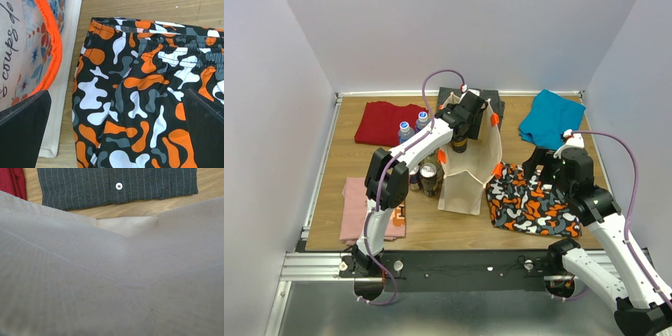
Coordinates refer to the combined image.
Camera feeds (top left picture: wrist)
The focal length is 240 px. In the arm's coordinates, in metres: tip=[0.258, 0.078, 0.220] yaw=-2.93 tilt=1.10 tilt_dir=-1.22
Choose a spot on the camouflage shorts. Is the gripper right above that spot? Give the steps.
Camouflage shorts: at (172, 118)
Going straight down, the gripper lands at: (156, 106)
Error right in the image ≈ 0.020 m
Error up in the image ≈ -0.017 m
Image right, in the arm's axes = (cos(yaw), sin(yaw)) = (cos(-2.93), sin(-2.93)) = (-0.978, -0.210)
Image up, in the arm's axes = (-sin(yaw), cos(yaw)) = (0.210, -0.978)
Move = error right * image right + error up * image up = 0.020 * (-0.978, -0.210) + (-0.017) * (0.210, -0.978) = (-0.023, 0.012) m
Target = tip + move = (0.258, 0.078) + (-0.023, 0.012) = (0.235, 0.090) m
Distance to move = sqrt((-0.023)^2 + 0.012^2) = 0.026 m
Lined up (within 0.02 m)? 0.026 >= 0.02, so no
